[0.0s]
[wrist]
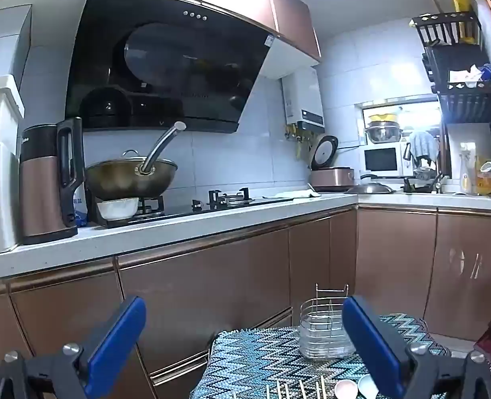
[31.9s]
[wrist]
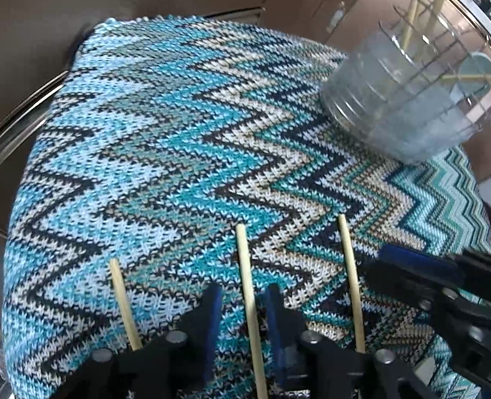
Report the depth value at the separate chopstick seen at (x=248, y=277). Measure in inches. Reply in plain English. It's about 5.0 inches away.
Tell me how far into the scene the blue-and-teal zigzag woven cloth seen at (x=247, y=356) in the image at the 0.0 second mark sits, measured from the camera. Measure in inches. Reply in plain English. Roughly 20.1 inches from the viewpoint.
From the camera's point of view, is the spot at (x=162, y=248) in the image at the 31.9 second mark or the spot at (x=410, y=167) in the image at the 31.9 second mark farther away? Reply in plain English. It would be the spot at (x=410, y=167) in the image at the 31.9 second mark.
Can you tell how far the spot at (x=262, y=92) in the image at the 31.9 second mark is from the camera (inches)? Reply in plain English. That's 7.3 inches.
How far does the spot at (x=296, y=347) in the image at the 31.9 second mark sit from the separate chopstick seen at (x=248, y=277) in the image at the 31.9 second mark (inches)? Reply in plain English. About 2.3 inches, straight-line.
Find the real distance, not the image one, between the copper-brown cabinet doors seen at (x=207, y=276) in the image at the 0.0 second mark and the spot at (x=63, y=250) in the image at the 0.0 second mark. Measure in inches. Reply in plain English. 14.3 inches or so.
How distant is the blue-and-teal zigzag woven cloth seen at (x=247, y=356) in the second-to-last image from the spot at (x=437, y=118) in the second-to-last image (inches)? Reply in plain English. Approximately 73.2 inches.
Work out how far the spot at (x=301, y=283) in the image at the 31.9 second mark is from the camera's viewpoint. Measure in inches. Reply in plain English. That's 5.3 inches.
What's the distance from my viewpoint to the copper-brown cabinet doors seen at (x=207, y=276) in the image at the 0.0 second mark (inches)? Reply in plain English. Estimated at 23.9 inches.
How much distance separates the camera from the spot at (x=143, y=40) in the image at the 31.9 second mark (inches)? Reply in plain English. 7.0 inches or so.
